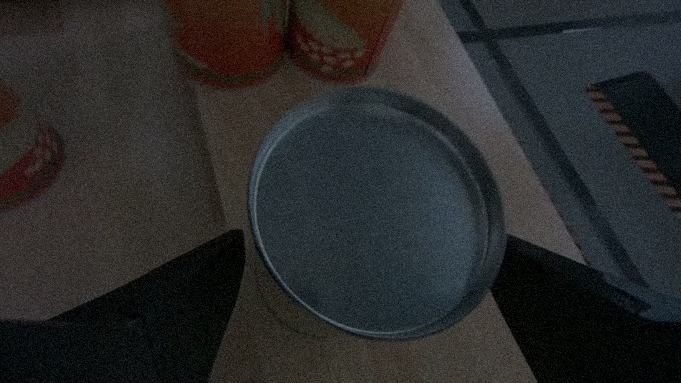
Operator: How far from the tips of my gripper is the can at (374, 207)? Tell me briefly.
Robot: Distance is 1.7 centimetres.
